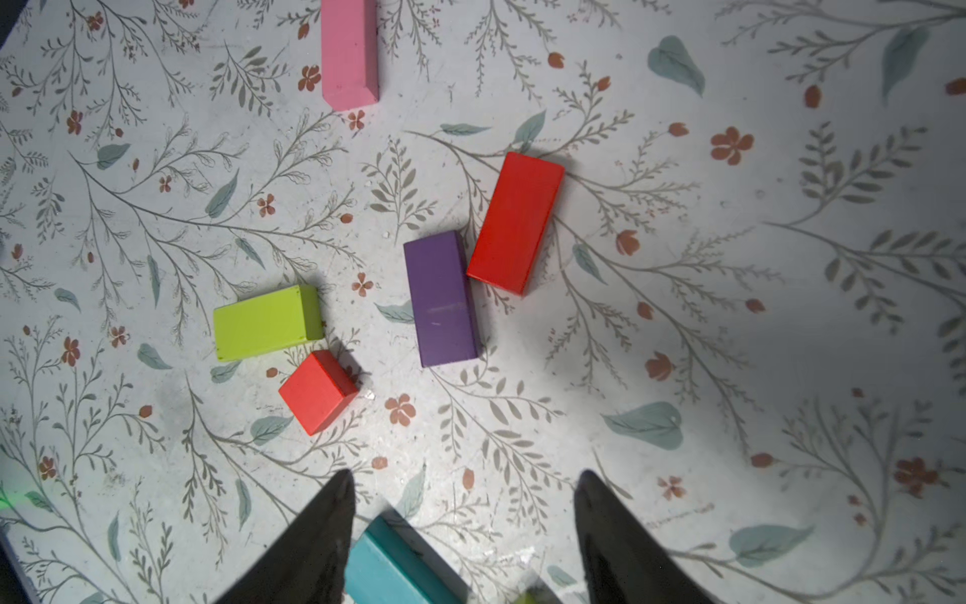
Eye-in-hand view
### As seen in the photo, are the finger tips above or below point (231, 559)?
Above.

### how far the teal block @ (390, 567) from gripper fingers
4.1 inches.

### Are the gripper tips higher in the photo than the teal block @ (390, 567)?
Yes.

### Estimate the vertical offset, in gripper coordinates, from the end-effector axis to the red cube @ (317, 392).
1.3 inches down.

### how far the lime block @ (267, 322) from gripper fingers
5.9 inches.

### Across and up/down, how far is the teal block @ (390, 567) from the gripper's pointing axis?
1.5 inches left, 3.7 inches down.

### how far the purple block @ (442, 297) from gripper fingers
3.5 inches.

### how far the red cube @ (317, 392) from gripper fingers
4.5 inches.

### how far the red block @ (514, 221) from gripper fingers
4.3 inches.

